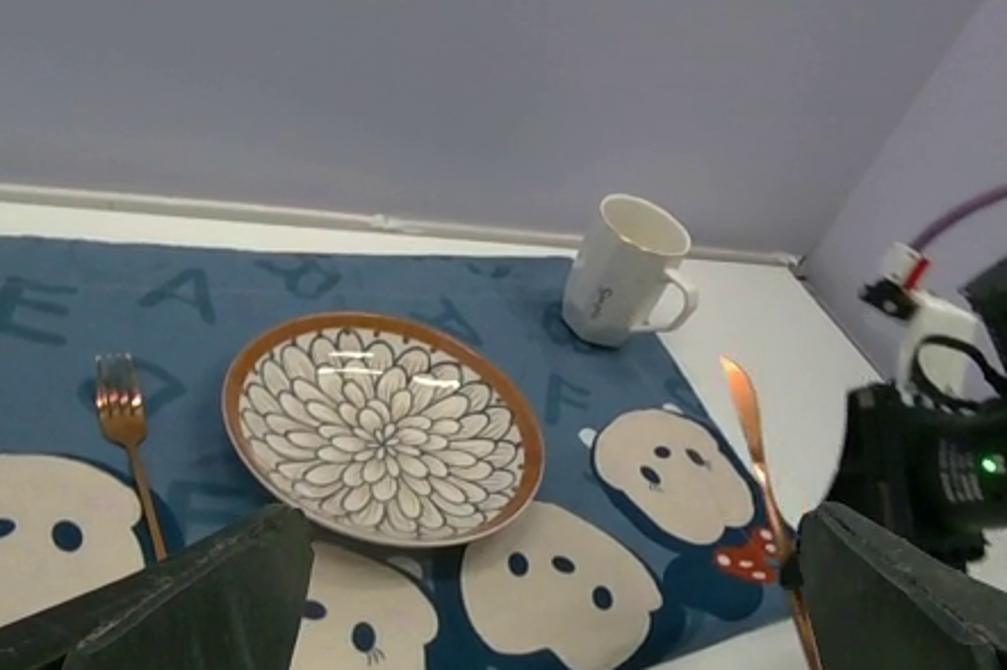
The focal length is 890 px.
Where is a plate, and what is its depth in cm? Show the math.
Position in the image: (372, 420)
Endpoints: (224, 398), (544, 462)
Size in the image = √((544 − 224)² + (462 − 398)²) = 326 px
Physical size ≈ 20.3 cm
Depth = focal length × physical size / size in the image = 890 × 20.3 / 326 = 55.4 cm
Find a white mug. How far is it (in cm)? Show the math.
Position in the image: (625, 260)
Endpoints: (605, 344), (667, 215)
Size in the image = √((667 − 605)² + (344 − 215)²) = 143 px
Physical size ≈ 12.1 cm
Depth = focal length × physical size / size in the image = 890 × 12.1 / 143 = 75.3 cm
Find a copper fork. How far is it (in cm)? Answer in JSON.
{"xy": [119, 395], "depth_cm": 53.2}
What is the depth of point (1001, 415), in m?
0.395
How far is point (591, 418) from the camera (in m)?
0.700
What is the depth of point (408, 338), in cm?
64.0
